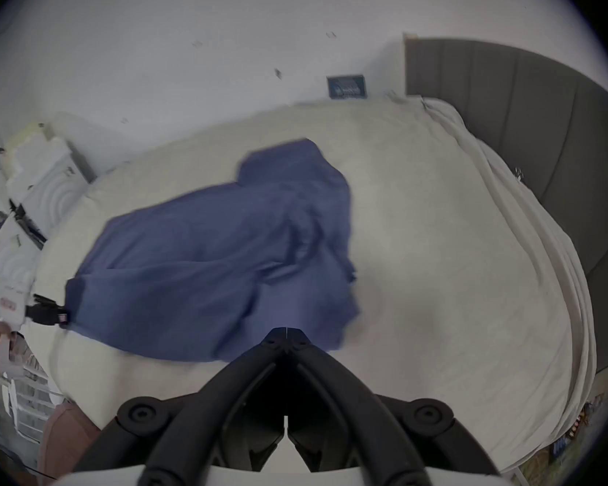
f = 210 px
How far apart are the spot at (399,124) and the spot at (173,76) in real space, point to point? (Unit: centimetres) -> 107.1
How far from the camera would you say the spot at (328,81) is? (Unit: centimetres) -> 77.7
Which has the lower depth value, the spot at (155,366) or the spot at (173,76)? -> spot at (155,366)
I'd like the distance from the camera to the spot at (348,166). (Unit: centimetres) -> 36.9
